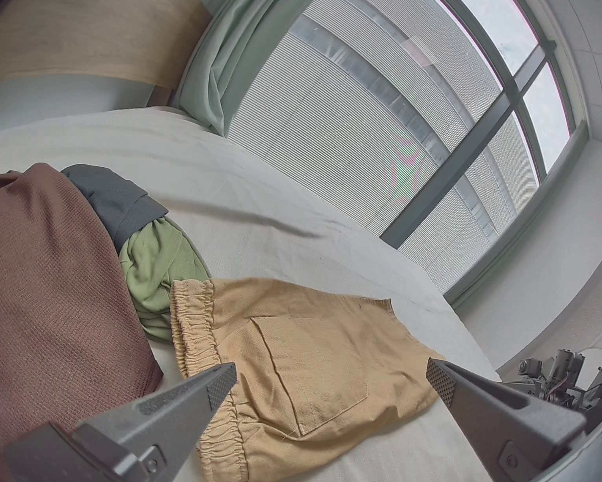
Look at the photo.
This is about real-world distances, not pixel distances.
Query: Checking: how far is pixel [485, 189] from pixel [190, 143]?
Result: 1887 millimeters
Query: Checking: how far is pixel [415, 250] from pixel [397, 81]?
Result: 1179 millimeters
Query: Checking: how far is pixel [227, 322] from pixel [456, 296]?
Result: 2195 millimeters
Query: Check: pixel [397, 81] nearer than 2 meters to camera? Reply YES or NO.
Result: YES
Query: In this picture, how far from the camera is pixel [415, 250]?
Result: 1438 millimeters
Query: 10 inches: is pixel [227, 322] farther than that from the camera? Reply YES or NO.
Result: NO
